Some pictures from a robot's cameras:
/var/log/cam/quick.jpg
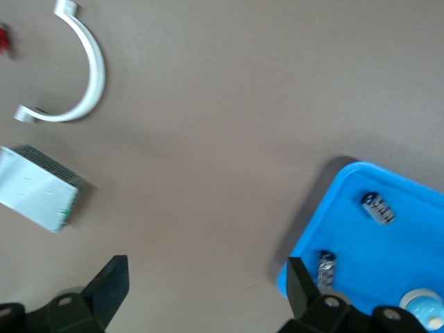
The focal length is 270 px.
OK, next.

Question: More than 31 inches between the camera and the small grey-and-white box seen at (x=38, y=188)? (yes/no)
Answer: No

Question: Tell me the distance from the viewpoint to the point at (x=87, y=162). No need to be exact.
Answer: 18 inches

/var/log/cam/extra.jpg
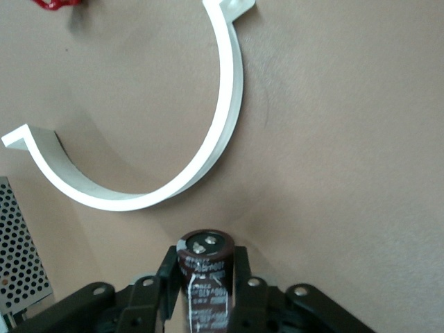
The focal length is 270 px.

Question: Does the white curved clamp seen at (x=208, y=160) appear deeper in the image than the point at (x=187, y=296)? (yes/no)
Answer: Yes

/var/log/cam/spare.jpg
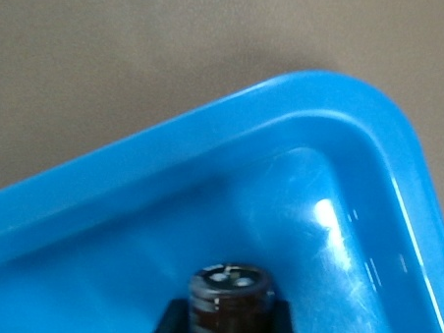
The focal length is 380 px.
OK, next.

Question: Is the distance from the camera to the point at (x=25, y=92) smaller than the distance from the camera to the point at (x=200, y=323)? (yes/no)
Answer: No

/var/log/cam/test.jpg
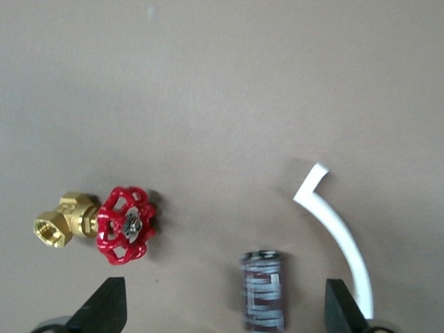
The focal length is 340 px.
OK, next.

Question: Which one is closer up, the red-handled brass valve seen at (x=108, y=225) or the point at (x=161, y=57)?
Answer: The red-handled brass valve seen at (x=108, y=225)

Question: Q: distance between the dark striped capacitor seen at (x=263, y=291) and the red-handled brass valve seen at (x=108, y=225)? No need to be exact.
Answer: 4 inches

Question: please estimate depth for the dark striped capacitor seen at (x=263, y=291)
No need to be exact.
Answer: 8 inches

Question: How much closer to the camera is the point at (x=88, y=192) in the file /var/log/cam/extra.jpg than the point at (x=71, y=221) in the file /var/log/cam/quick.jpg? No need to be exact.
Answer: 12 inches

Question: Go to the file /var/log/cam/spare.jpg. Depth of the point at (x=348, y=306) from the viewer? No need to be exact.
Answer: 6 inches

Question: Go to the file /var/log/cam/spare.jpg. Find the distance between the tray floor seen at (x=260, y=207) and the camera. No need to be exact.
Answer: 6 inches

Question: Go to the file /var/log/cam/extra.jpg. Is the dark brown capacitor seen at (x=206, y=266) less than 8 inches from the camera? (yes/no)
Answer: Yes

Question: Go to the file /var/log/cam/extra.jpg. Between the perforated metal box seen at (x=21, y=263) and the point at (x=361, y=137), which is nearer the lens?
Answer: The point at (x=361, y=137)

